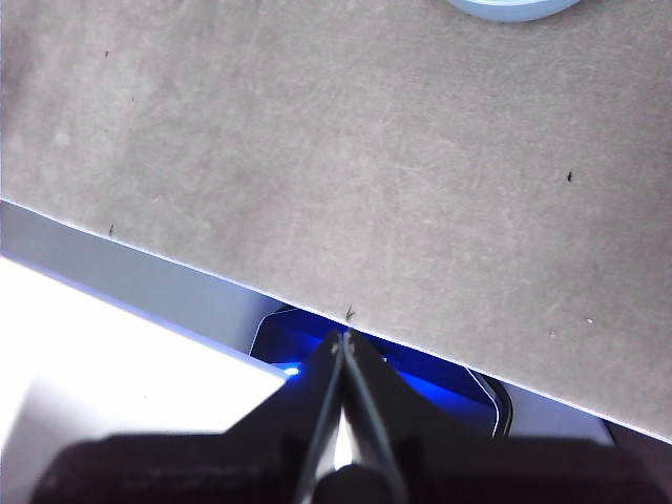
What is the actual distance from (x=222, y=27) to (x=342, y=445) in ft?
1.061

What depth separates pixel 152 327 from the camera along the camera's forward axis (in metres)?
0.374

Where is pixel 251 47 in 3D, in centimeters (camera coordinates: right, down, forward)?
(-7.2, -15.7, 36.8)

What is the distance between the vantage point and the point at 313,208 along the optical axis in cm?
33.9

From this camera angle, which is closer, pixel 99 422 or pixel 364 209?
pixel 364 209

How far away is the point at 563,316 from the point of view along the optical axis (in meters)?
0.280

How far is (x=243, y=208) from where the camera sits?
35.6cm

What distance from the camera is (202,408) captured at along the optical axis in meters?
0.350

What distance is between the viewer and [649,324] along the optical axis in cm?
26.6

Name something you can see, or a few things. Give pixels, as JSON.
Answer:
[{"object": "blue bowl", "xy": [510, 7]}]

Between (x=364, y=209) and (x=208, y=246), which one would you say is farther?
(x=208, y=246)

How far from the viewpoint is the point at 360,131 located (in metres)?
0.333

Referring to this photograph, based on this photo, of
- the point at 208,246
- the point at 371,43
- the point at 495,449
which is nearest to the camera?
the point at 495,449

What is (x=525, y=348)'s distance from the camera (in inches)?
11.21

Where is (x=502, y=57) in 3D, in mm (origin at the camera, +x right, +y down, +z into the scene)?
(102, -124, 306)

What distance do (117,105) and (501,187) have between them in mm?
322

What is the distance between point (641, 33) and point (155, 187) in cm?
35.3

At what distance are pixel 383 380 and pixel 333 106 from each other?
0.276 meters
